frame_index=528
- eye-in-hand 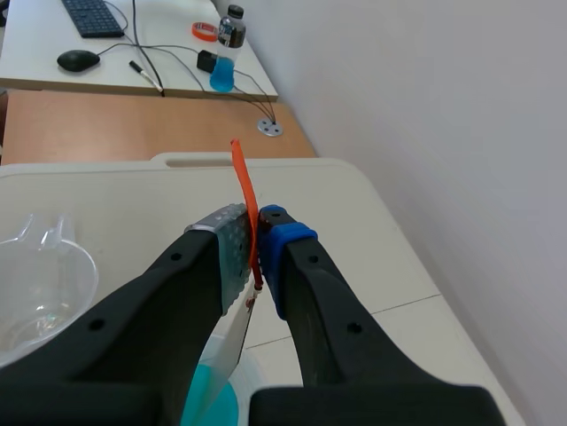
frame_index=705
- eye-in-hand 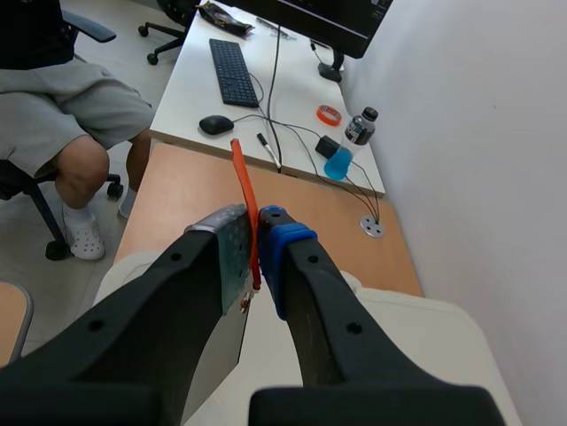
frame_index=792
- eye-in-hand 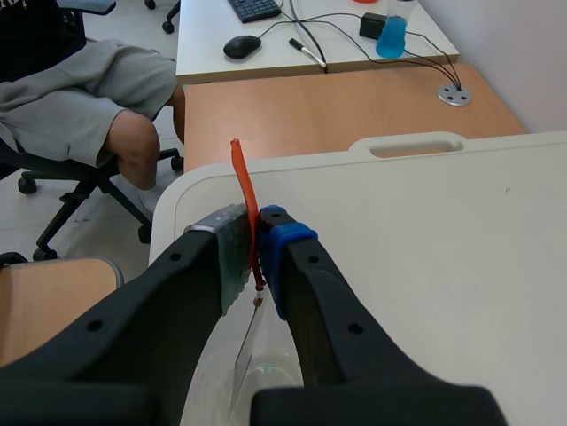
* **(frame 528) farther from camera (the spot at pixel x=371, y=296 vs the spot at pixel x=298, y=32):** the spot at pixel x=298, y=32
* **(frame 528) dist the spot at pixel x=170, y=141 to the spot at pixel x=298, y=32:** 48.1 cm
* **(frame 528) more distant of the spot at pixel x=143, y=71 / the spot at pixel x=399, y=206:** the spot at pixel x=143, y=71
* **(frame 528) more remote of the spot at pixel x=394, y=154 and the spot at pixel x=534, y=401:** the spot at pixel x=394, y=154
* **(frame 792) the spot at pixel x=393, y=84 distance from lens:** 78.3 cm
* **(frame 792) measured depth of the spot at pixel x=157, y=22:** 225.5 cm
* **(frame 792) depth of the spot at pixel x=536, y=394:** 23.4 cm
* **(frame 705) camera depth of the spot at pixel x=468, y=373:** 46.7 cm
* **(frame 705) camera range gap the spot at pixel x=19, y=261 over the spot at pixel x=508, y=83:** 49.4 cm
